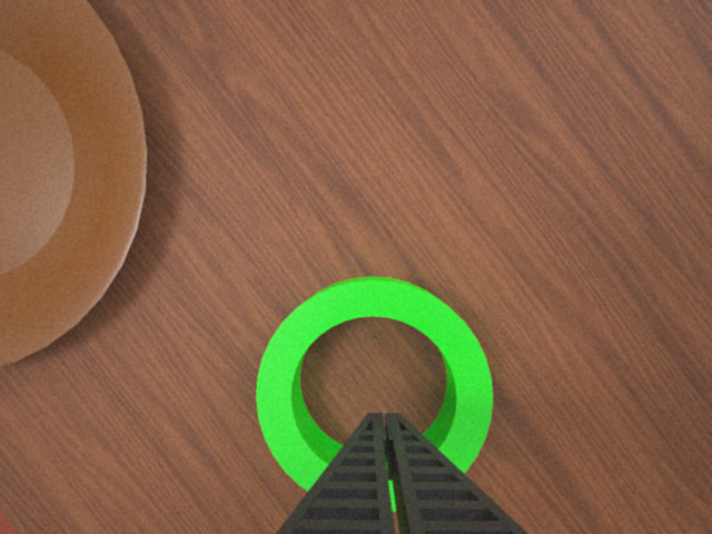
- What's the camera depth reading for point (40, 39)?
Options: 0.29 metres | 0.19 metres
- 0.19 metres
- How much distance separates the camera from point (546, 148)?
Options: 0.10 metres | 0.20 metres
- 0.20 metres
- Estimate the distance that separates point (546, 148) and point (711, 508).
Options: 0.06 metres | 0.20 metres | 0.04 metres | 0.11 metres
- 0.20 metres
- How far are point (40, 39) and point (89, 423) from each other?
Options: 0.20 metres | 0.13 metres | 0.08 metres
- 0.20 metres
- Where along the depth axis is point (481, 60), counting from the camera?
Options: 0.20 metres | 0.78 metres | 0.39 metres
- 0.20 metres
